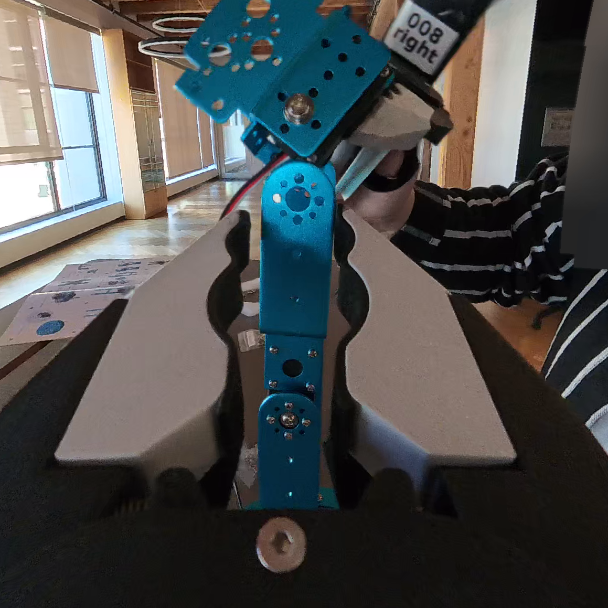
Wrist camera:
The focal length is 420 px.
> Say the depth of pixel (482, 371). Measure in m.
The camera is 0.079 m from pixel (482, 371).
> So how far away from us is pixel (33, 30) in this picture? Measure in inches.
I'd estimate 174.9 in.
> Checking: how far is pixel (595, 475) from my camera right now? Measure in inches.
Pixel (595, 475) sits about 2.6 in away.
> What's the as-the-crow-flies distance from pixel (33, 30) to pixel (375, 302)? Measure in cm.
Around 625.8 cm.
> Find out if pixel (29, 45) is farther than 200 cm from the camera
Yep
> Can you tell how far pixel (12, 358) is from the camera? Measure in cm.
Estimated at 61.4 cm.
